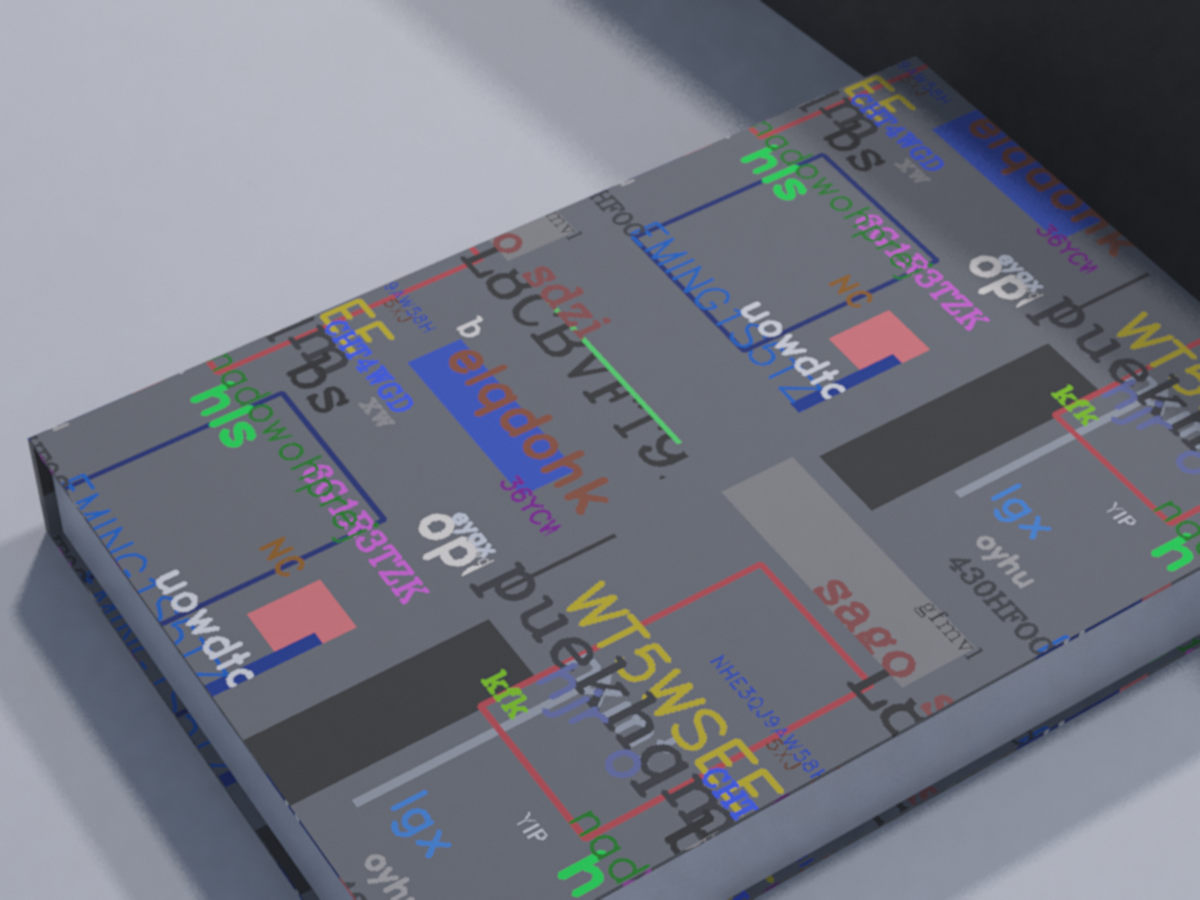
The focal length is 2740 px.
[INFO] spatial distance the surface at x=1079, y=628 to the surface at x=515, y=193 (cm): 15
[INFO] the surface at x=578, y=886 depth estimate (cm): 36
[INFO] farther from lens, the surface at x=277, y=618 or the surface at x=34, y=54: surface at x=34, y=54
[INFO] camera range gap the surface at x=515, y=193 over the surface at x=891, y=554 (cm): 9
